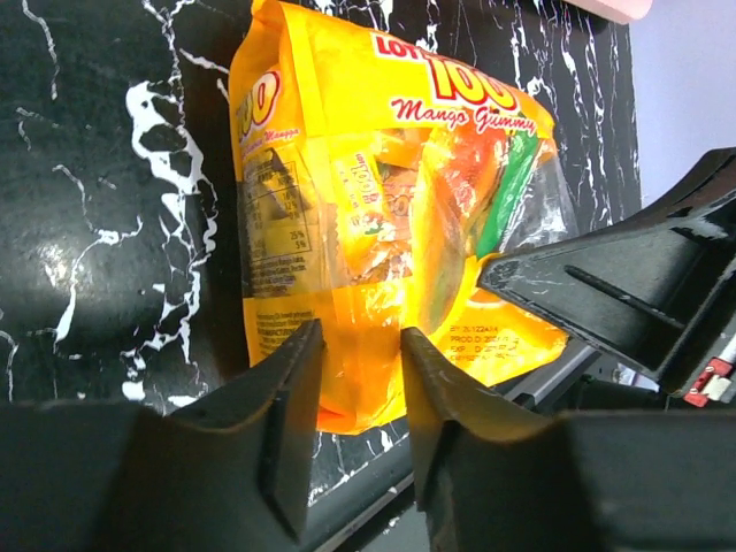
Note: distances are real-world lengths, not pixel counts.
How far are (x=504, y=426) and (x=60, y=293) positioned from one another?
150 mm

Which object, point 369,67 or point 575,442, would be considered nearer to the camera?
point 575,442

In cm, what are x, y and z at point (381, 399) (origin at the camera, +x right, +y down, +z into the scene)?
(0.4, 3.9, 14.6)

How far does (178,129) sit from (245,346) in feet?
0.309

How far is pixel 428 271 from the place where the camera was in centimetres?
15.7

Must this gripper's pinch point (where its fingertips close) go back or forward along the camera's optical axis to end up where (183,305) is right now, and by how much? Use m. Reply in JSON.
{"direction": "forward", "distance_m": 0.030}

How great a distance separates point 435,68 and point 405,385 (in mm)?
113

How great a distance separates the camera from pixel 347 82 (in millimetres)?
145

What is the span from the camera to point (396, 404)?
0.151 m

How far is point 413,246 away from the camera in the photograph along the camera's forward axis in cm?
15.1

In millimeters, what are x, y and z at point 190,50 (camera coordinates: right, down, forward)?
(-72, -93, 179)

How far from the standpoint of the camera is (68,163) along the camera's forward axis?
0.152 m

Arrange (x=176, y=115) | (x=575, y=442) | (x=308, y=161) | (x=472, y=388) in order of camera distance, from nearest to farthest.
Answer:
(x=575, y=442), (x=472, y=388), (x=308, y=161), (x=176, y=115)

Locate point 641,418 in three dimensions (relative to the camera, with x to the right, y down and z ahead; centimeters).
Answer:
(2.1, 1.1, 3.5)

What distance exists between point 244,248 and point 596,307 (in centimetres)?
14.8

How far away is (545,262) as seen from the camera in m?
0.190

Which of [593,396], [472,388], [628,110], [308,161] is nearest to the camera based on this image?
[472,388]

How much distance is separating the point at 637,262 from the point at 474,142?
0.283 ft

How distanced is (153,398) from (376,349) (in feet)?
0.304

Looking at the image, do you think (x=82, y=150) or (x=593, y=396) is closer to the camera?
(x=82, y=150)

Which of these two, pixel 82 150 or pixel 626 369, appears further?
pixel 626 369

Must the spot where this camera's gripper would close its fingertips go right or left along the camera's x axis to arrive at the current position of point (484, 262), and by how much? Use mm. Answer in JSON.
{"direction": "right", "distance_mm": 51}

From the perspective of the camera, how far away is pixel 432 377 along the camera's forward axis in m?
0.101

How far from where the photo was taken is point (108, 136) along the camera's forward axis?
0.160 metres

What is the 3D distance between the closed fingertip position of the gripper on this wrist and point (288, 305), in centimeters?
2.8

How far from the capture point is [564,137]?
409 millimetres

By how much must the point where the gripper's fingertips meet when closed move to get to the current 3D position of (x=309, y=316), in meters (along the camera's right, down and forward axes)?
(-0.018, -0.007, -0.001)
